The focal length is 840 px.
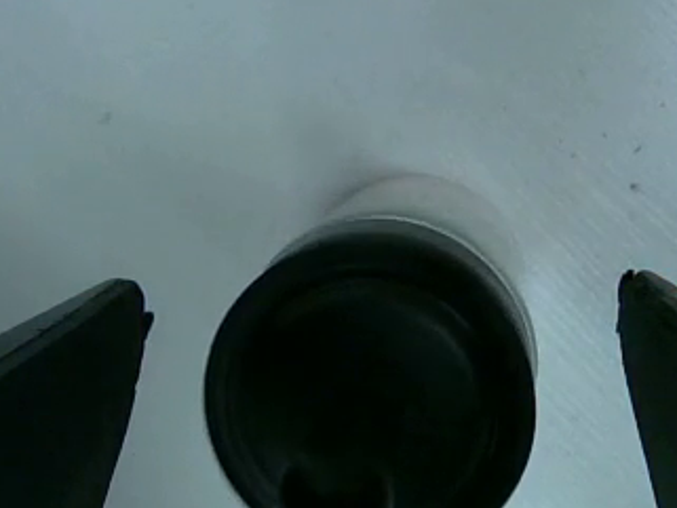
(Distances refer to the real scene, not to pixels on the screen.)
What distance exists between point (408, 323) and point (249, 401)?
0.032m

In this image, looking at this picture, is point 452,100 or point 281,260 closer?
point 281,260

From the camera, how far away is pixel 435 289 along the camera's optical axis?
0.469 ft

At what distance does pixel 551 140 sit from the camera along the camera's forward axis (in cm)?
24.1

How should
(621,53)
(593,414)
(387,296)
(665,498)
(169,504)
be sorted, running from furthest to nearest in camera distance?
1. (169,504)
2. (593,414)
3. (621,53)
4. (387,296)
5. (665,498)

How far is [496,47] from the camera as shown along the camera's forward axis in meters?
0.239

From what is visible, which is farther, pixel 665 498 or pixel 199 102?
pixel 199 102

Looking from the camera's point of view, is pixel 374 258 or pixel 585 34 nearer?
pixel 374 258

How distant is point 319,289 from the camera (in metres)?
0.147

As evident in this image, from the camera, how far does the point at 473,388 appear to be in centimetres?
14.3

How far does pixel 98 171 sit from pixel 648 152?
6.66 inches

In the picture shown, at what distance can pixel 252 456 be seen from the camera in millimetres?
152

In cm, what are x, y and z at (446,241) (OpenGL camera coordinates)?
(2.1, 0.3, -15.9)

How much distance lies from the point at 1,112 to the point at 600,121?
0.186 metres

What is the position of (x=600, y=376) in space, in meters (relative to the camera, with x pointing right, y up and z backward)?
(0.080, -0.037, -0.251)

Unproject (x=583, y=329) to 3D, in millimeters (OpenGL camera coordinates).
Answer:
(74, -23, -249)

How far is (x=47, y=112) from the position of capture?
0.267m

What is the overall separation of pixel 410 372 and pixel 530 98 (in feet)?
0.414

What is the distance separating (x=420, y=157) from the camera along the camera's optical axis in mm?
249

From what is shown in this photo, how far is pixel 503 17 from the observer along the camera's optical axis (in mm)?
237

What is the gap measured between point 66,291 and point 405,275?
6.53 inches

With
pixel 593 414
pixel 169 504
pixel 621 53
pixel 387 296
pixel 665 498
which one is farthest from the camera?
pixel 169 504

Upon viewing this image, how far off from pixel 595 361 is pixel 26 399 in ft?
0.605
